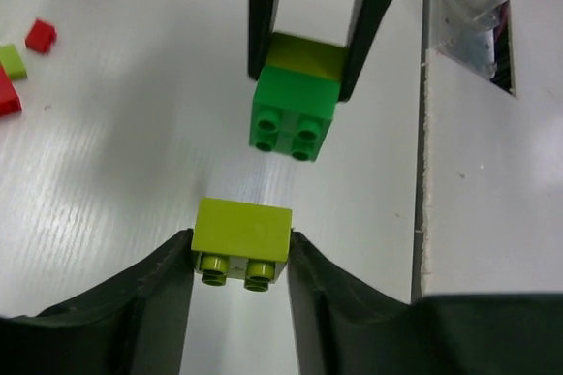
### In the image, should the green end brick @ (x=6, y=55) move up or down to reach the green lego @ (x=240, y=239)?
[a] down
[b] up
a

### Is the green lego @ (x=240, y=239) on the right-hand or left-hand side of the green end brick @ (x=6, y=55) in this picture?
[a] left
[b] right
b

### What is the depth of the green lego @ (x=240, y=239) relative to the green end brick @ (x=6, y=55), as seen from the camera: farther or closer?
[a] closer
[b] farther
a

